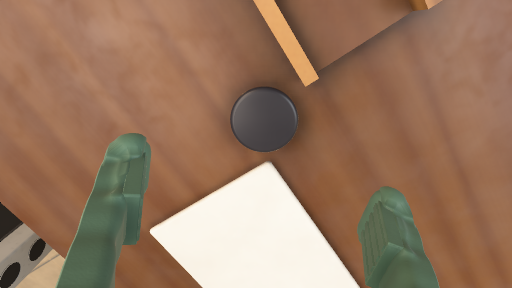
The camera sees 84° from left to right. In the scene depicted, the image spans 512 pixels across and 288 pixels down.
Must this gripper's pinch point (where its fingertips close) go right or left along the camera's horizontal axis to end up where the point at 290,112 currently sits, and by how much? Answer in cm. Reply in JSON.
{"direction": "right", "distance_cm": 2.7}

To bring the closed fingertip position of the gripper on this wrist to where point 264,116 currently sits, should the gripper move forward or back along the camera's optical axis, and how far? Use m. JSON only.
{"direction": "forward", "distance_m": 0.111}

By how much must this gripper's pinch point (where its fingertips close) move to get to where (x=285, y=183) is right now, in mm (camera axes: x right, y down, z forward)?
(28, 20, 154)

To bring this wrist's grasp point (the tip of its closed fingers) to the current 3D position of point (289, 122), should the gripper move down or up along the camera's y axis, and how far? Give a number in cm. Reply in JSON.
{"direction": "up", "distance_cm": 3.9}

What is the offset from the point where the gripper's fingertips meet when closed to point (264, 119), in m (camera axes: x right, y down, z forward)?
(0.005, -0.041, 0.112)

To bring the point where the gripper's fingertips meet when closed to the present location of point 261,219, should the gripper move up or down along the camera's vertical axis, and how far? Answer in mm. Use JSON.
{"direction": "down", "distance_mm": 60}

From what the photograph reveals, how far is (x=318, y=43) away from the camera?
23.1cm

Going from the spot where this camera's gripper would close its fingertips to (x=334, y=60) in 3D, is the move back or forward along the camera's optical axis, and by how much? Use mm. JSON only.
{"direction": "forward", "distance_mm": 101}

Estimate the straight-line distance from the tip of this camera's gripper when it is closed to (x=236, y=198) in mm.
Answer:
165

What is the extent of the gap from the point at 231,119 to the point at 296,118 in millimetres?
56

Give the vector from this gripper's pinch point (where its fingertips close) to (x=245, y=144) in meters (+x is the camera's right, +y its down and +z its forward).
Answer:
(-0.012, -0.020, 0.121)

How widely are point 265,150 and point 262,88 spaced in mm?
56

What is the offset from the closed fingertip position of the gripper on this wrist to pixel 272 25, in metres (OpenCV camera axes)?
(0.010, -0.105, 0.071)

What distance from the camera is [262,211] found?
29.8 centimetres

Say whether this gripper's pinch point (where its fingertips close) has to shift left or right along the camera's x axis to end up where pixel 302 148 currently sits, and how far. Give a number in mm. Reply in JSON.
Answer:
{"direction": "right", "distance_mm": 43}

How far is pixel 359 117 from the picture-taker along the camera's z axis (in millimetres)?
265

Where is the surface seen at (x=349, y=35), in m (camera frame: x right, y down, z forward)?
(0.075, -0.087, 0.228)

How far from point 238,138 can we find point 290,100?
0.056 metres

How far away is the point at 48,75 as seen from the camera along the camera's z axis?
0.261 metres

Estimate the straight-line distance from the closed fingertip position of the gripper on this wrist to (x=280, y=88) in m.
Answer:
0.143
